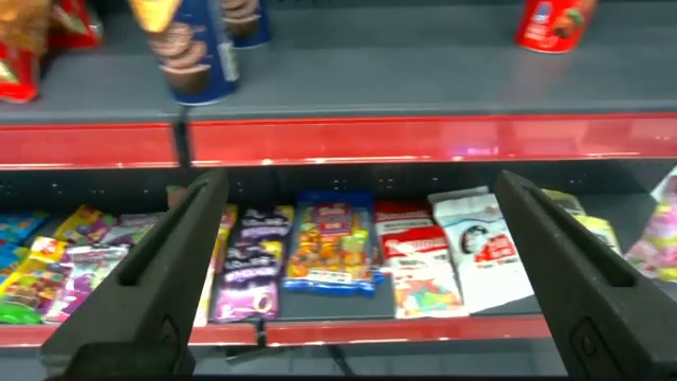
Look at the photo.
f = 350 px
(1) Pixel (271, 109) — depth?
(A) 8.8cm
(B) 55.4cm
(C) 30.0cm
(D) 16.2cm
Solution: C
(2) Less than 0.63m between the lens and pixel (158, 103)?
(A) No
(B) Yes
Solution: B
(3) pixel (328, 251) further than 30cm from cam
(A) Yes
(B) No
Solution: A
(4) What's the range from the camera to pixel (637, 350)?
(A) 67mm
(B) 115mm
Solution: A
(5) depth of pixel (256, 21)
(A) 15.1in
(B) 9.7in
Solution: A
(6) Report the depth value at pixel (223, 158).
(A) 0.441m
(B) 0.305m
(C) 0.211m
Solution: B
